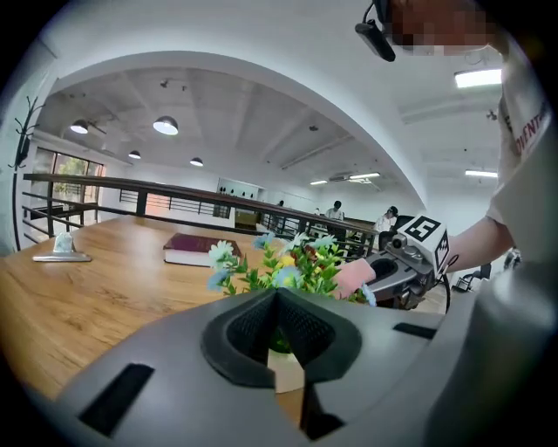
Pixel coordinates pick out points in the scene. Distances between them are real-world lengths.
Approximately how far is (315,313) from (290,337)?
37 mm

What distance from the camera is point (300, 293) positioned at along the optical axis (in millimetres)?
91

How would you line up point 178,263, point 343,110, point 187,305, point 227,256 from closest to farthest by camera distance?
point 227,256, point 187,305, point 178,263, point 343,110

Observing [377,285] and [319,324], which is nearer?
[319,324]

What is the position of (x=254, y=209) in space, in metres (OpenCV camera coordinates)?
(-0.162, -0.107, 0.954)

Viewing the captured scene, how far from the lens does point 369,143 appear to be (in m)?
1.396

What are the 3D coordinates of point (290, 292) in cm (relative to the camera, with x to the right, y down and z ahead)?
(1.1, 5.3, 9.5)

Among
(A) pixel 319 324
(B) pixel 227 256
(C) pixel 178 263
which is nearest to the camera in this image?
(A) pixel 319 324

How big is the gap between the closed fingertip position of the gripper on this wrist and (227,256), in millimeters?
70

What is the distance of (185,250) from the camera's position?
12.22 inches

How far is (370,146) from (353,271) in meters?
2.065

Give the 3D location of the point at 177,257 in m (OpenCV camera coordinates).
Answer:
(-0.267, 0.090, 0.303)

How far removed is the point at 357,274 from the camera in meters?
0.180

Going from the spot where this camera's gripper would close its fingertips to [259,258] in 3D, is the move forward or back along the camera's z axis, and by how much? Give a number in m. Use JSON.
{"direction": "forward", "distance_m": 0.395}

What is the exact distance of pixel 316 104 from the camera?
1.040 meters

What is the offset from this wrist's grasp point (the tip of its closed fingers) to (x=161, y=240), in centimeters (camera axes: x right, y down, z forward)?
(-44.8, 1.1, 30.1)

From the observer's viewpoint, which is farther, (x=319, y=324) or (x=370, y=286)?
(x=370, y=286)

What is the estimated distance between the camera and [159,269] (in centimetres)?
25.5

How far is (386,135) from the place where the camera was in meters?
1.420

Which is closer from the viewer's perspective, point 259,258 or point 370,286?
point 370,286

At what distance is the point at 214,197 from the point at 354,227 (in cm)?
141.3

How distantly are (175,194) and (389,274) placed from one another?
105.1cm

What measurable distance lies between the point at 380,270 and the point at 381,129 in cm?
227.3

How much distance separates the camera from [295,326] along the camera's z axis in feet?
0.254

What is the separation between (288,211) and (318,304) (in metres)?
0.988

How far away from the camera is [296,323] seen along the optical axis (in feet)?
0.249

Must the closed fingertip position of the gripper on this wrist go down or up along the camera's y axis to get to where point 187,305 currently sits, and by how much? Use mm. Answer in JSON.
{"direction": "down", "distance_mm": 95}
